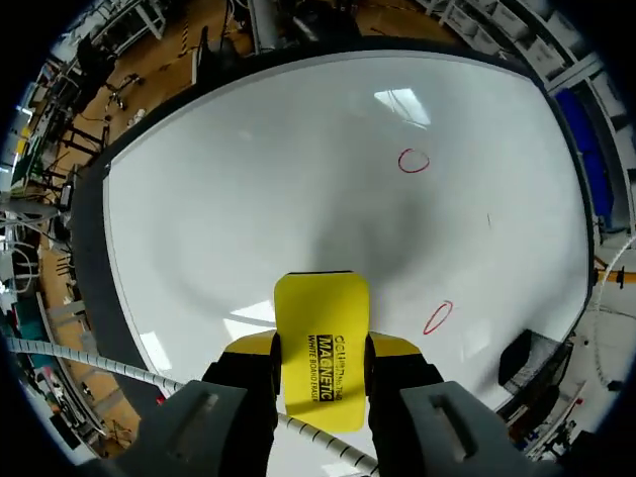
**Question:** does the yellow eraser located at 320,309 exceed 12cm in distance from the camera
(A) Yes
(B) No
**Answer:** (B) No

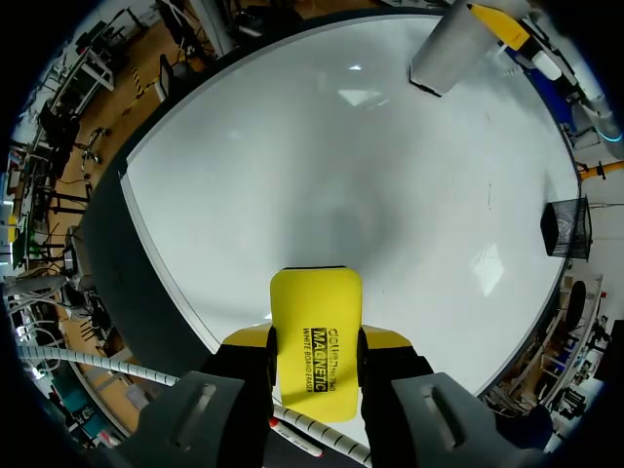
**Question:** does the spot at pixel 305,326 exceed 20cm in distance from the camera
(A) No
(B) Yes
**Answer:** (A) No

